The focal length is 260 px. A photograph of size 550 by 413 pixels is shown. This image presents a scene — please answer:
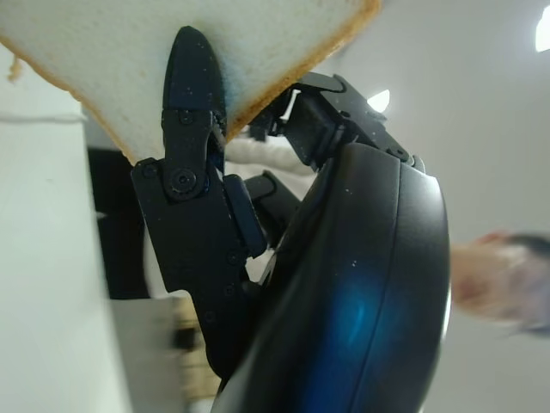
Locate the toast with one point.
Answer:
(130, 60)

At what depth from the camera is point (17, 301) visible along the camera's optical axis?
0.843 ft

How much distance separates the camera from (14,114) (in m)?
0.279

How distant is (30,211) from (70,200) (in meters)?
0.076

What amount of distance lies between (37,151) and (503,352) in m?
1.966

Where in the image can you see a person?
[507,276]

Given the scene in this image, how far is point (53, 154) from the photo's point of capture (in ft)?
1.105

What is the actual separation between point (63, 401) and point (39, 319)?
108 millimetres

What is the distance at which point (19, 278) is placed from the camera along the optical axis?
0.262 metres

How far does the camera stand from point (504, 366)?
127.0 cm

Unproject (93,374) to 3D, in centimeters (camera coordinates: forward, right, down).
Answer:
(36.5, -24.9, 24.8)

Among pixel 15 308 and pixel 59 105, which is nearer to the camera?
pixel 15 308

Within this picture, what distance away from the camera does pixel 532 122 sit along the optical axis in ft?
4.103

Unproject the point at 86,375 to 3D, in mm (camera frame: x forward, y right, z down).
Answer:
(350, -248, 240)

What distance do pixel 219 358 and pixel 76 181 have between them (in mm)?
420

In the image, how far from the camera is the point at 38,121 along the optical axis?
1.033 ft

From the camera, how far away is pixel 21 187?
280mm

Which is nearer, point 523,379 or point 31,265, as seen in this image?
point 31,265

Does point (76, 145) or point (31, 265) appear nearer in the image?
point (31, 265)
